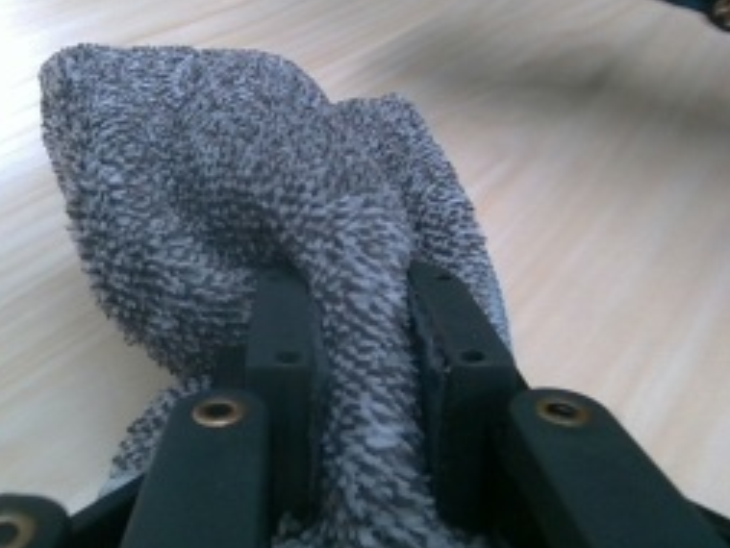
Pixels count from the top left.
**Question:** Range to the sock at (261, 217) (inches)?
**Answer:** Its depth is about 3.5 inches.

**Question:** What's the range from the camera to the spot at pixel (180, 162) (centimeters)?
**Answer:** 9.5 centimeters, roughly.

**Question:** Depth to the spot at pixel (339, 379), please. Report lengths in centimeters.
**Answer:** I'd say 7.7 centimeters.

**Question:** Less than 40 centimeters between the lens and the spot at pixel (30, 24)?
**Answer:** yes

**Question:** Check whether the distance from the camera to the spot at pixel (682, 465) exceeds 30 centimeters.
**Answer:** no

